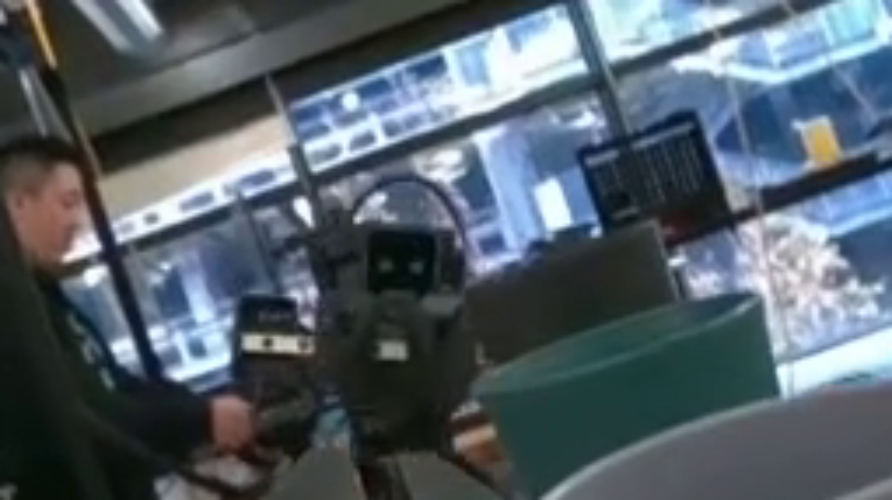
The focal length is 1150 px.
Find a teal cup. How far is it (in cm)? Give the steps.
Location: (666, 365)
Edge pixels: (498, 440), (765, 326)
Size in pixels = √((765 - 498)² + (440 - 326)²) = 290 px
True size ≈ 7.3 cm
Depth = focal length × true size / size in pixels = 1150 × 7.3 / 290 = 28.9 cm
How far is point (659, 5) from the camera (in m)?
4.86
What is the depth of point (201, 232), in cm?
514.9
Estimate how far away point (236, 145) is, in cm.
514.4
